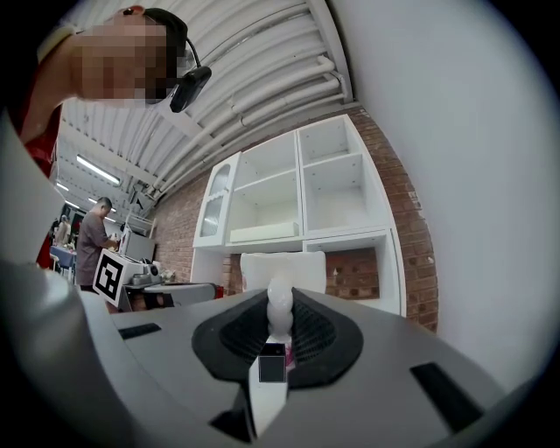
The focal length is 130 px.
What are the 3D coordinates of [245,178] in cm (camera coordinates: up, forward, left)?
(30.4, 85.9, 24.1)

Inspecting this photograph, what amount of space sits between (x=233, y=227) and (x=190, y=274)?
101.9cm

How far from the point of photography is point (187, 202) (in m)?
1.769

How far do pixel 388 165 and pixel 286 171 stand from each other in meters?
0.682

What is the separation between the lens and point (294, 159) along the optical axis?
2.896ft

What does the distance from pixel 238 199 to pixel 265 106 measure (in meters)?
1.052

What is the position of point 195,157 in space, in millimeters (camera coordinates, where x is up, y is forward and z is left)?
(905, 1552, 1191)

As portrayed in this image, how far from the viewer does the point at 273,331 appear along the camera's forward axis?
86 millimetres

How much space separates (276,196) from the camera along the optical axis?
2.577ft

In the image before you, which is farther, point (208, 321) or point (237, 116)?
point (237, 116)

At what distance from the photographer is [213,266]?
0.844 m

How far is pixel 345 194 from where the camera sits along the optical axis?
2.233 ft

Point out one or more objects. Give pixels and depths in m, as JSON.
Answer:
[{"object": "brick wall", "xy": [349, 270], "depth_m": 0.610}]

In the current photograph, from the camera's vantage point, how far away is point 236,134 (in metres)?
1.344

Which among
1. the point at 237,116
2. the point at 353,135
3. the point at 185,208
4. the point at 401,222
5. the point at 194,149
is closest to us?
the point at 353,135

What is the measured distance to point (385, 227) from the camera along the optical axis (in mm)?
343

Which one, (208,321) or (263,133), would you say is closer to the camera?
(208,321)

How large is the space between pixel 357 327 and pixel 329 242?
15.66 inches
